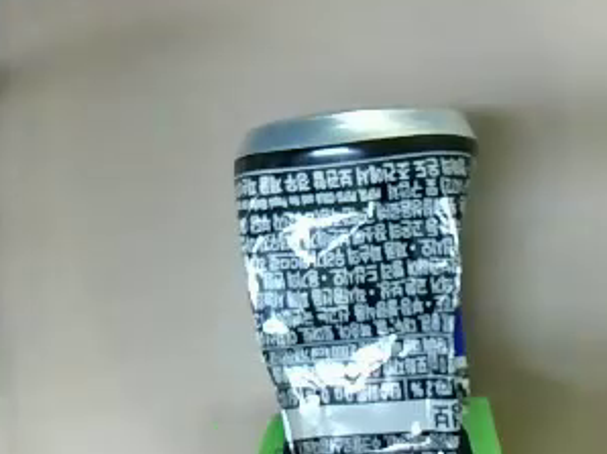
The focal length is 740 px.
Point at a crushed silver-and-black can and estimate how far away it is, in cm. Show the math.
Position in the image: (351, 196)
Edges: (277, 388), (464, 387)
Size in the image = sqrt((464 - 277)^2 + (388 - 387)^2) = 187 px
Physical size: about 3.7 cm
Depth = focal length * physical size / size in the image = 740 * 3.7 / 187 = 14.6 cm
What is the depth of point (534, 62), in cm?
16.9
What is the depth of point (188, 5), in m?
0.19
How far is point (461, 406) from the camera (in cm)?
14.1
